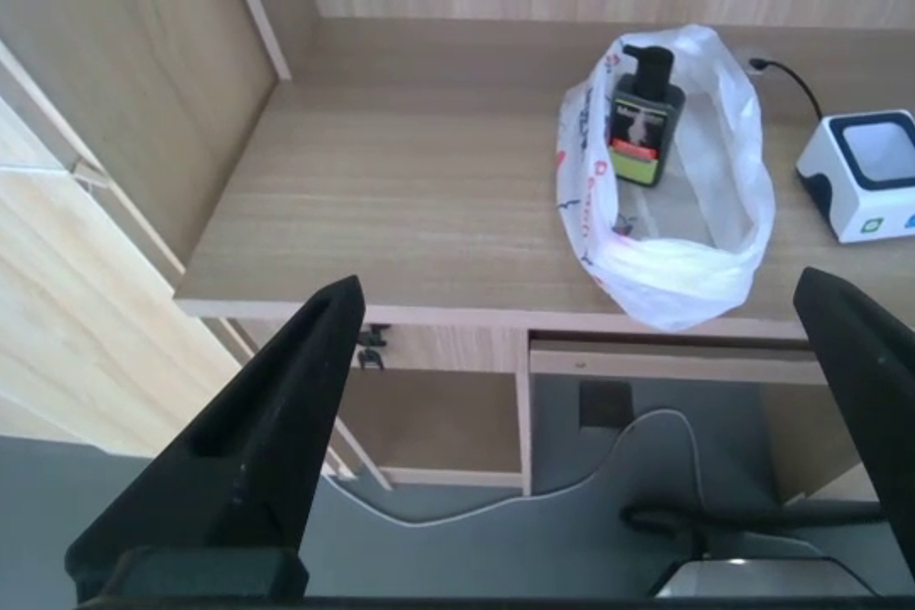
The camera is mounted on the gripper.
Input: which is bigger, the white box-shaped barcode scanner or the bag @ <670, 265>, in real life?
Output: the bag
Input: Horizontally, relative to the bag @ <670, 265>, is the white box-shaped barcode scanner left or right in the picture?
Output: right
